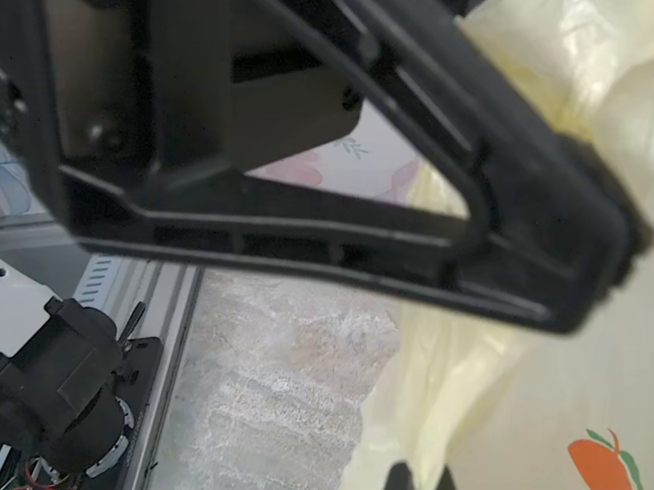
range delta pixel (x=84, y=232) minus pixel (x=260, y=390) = -45.7 cm
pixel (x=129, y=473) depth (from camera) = 50.8 cm
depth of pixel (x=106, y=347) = 46.1 cm
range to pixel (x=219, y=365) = 57.3 cm
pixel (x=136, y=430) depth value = 53.1 cm
